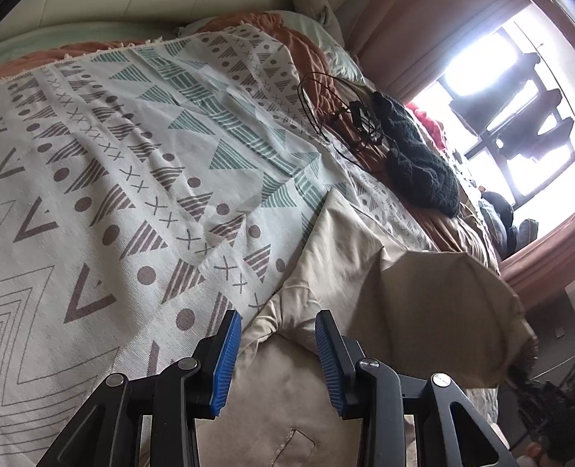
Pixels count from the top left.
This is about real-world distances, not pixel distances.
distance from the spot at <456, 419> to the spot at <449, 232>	36.0 inches
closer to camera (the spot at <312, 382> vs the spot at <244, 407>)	The spot at <244, 407>
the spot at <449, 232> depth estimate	30.6 inches
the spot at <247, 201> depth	11.1 inches
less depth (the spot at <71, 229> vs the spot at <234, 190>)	The spot at <71, 229>
